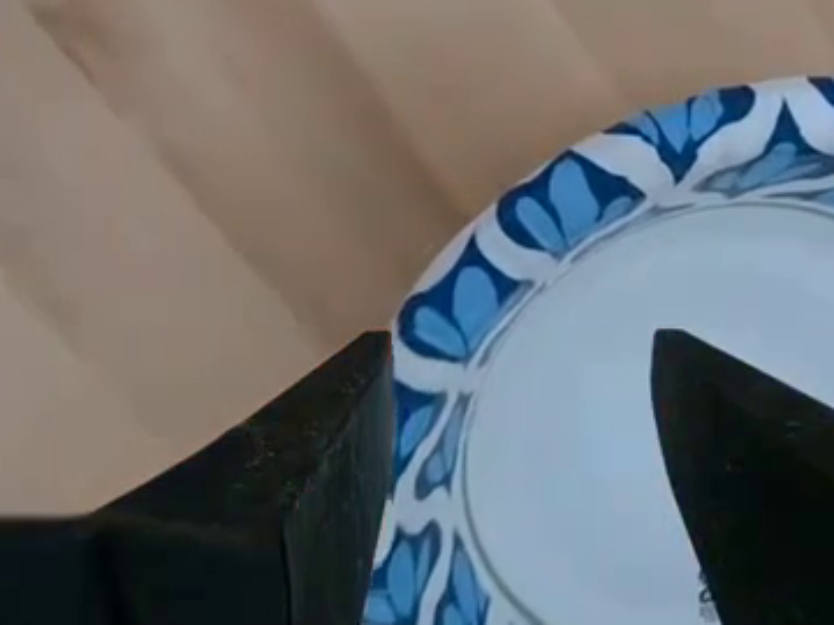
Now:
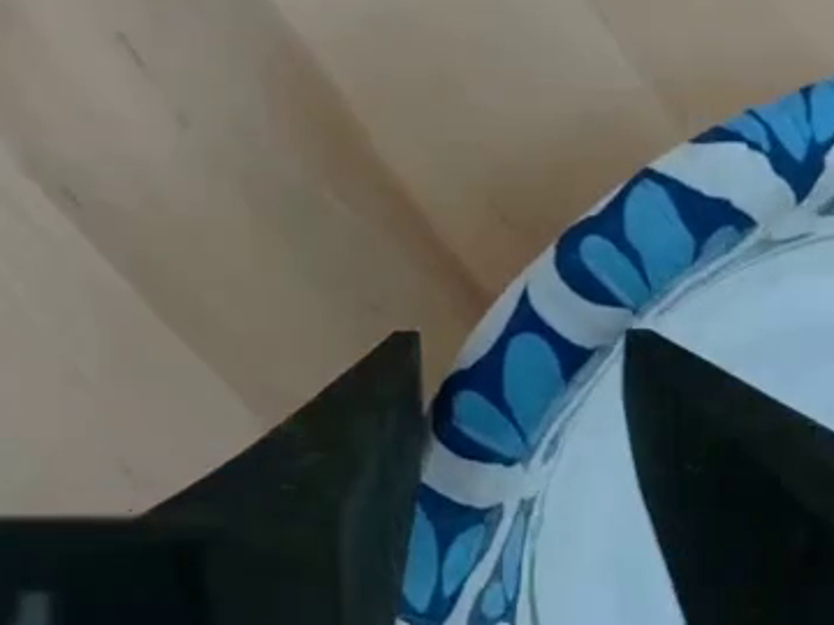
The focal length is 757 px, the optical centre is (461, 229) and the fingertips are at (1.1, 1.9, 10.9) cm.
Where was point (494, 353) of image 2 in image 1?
[447, 280]
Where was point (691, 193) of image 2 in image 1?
[599, 171]
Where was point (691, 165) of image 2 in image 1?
[601, 150]
